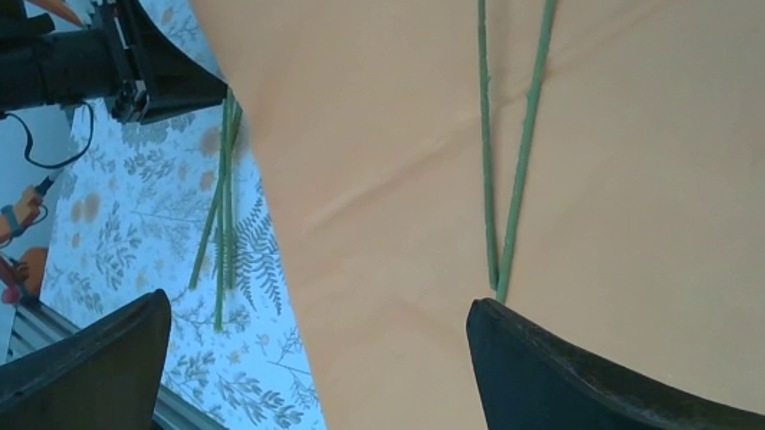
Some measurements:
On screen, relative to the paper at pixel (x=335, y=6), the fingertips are lower.
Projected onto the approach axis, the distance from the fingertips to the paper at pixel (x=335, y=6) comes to 359mm.
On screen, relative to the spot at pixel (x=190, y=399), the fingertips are higher.
